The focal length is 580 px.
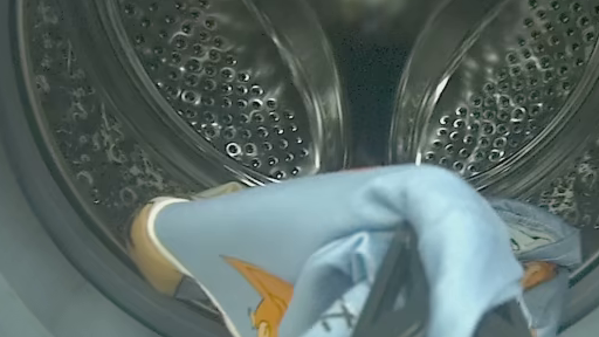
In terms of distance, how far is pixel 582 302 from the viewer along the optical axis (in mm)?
281

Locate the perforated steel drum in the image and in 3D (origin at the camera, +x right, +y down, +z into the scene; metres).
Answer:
[217, 35], at (-0.067, -0.114, 0.533)

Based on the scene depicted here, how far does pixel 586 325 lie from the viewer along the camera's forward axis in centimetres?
26.9

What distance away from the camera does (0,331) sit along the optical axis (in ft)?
0.81

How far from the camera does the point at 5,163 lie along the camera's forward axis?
246 millimetres

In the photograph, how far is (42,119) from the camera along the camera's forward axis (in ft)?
0.90

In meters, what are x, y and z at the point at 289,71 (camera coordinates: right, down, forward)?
(-0.007, -0.088, 0.550)

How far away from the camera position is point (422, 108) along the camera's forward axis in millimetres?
561

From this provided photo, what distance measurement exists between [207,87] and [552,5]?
0.32m

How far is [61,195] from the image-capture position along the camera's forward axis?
0.28 metres

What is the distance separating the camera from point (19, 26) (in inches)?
9.57

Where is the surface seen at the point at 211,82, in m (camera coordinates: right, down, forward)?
(-0.074, -0.076, 0.551)

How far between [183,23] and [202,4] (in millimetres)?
24
